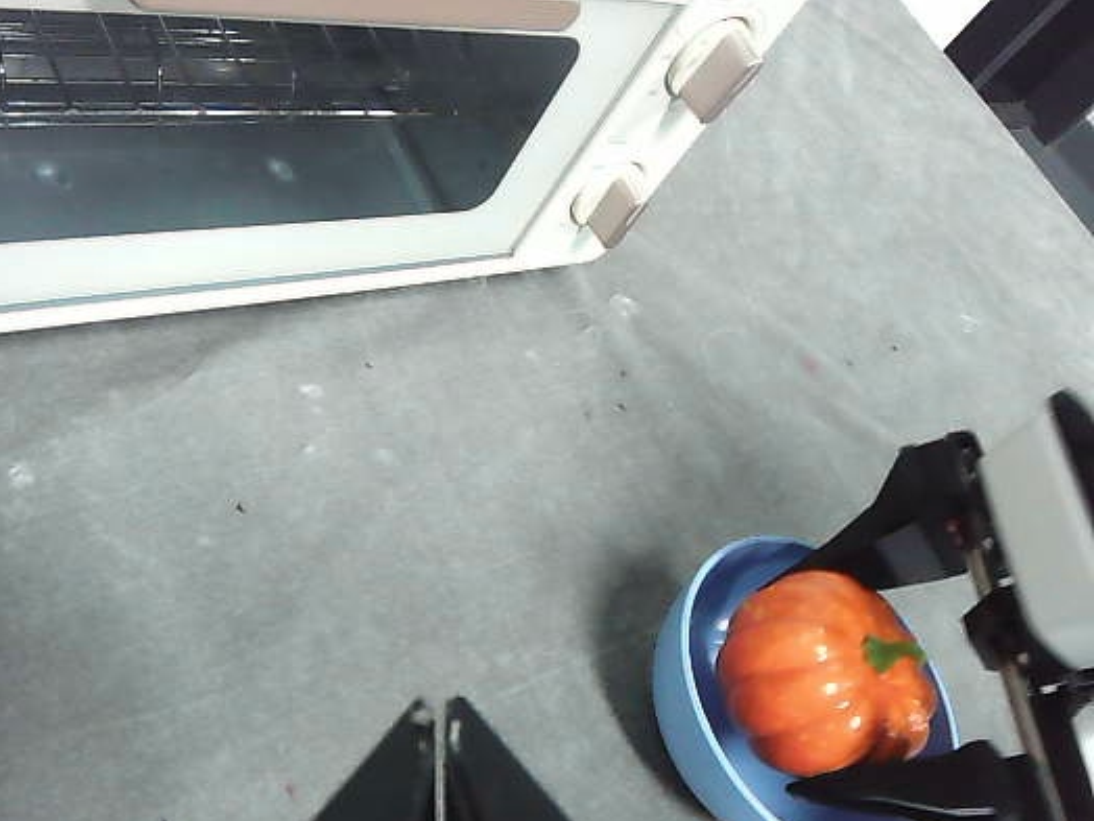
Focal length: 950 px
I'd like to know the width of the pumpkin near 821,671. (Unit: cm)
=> Looks like 7.4 centimeters.
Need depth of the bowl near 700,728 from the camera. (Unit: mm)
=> Roughly 353 millimeters.
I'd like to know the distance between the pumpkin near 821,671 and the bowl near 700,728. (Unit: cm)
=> roughly 4.8 centimeters
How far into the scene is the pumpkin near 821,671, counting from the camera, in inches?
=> About 13.7 inches from the camera.
